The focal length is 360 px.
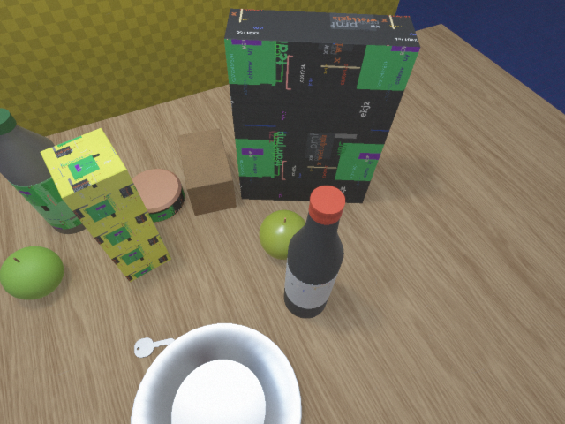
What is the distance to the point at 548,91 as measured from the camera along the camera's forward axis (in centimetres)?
184.5

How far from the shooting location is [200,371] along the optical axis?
1.440 feet

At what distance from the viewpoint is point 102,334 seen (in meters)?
0.464

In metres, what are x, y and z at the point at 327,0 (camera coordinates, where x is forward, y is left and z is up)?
(0.915, -0.113, 0.537)

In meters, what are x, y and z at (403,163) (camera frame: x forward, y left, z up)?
(0.644, -0.217, 0.086)

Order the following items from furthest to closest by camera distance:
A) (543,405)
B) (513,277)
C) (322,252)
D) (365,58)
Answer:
(513,277) > (543,405) > (365,58) > (322,252)

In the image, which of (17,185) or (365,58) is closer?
(365,58)

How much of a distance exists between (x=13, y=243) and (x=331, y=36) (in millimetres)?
527

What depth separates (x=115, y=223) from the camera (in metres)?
0.403

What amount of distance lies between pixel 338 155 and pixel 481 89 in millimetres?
478

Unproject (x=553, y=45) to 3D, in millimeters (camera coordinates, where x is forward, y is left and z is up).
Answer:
(2085, -1566, 963)

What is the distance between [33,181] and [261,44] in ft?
1.062

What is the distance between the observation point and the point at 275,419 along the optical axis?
1.340ft

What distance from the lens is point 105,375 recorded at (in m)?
0.437

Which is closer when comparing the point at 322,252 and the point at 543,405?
the point at 322,252

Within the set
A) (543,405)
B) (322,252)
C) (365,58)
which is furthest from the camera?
(543,405)

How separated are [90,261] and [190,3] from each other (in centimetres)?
57.8

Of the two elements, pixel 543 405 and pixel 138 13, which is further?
pixel 138 13

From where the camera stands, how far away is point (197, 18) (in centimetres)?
79.8

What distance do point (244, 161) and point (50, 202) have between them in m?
0.263

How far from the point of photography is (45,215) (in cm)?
50.3

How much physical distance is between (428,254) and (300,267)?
0.875 feet

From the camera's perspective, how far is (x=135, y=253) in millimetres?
465
